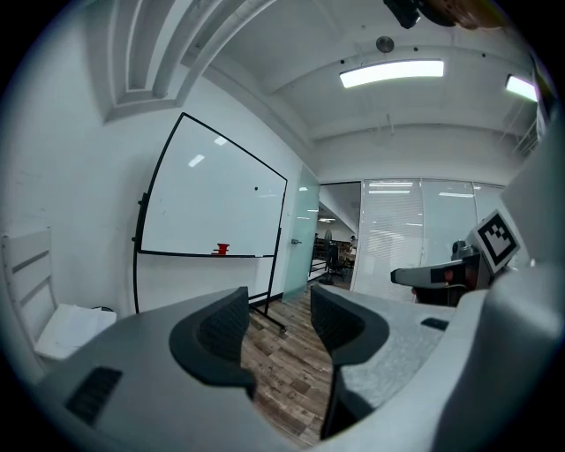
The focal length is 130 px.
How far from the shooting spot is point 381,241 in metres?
2.05

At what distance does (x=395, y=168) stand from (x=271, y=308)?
3281mm

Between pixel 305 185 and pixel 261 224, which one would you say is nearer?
pixel 261 224

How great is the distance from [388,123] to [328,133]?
1272 mm

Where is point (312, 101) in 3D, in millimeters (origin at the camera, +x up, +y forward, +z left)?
(2226, 1887, -558)

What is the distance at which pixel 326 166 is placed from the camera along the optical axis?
2.87m

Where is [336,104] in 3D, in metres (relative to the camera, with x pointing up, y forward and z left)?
(2.172, 1.834, -0.987)

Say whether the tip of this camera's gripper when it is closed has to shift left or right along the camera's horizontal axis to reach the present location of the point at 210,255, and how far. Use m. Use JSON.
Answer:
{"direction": "left", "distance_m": 0.521}

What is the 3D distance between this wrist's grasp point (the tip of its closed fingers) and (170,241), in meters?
0.88

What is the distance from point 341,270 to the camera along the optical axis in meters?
4.30

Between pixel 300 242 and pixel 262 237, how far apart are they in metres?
1.09

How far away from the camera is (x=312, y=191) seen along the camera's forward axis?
2.63m

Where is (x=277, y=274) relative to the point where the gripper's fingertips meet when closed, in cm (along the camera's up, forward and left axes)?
(-73.7, 190.4, 7.8)

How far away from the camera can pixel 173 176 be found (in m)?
0.64

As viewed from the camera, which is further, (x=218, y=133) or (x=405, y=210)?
(x=405, y=210)

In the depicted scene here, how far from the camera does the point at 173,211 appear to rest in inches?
26.33

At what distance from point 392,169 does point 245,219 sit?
9.138 feet

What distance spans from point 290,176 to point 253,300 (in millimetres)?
1948

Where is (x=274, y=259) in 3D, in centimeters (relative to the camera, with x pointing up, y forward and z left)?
(-39.7, 146.4, 9.0)

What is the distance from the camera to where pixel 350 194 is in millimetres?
3212

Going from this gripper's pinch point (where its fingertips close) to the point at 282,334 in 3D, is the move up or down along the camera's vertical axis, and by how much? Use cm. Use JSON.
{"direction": "down", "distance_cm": 116.1}

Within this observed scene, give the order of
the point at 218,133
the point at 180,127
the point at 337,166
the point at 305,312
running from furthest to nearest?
the point at 337,166 > the point at 305,312 > the point at 218,133 > the point at 180,127

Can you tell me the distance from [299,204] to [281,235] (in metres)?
0.65

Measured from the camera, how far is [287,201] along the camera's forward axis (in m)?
2.09

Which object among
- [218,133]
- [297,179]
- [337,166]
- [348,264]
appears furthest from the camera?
[348,264]

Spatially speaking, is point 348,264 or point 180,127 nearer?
point 180,127

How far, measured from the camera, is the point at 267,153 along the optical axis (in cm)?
166.0
